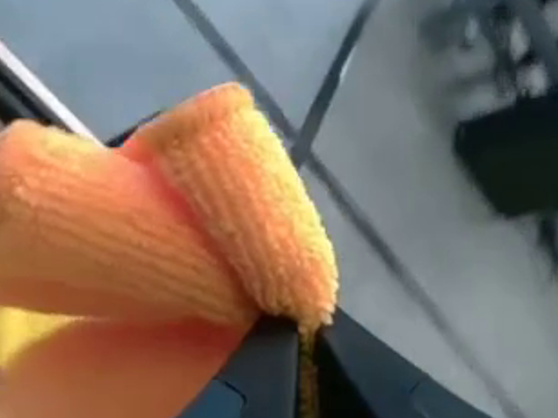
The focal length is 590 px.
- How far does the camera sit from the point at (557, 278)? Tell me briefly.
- Maybe 3.85 meters.
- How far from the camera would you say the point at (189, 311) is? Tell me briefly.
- That's 0.11 meters.
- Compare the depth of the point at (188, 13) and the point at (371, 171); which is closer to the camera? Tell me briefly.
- The point at (188, 13) is closer.
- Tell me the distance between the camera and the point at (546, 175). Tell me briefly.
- I'd say 3.15 meters.
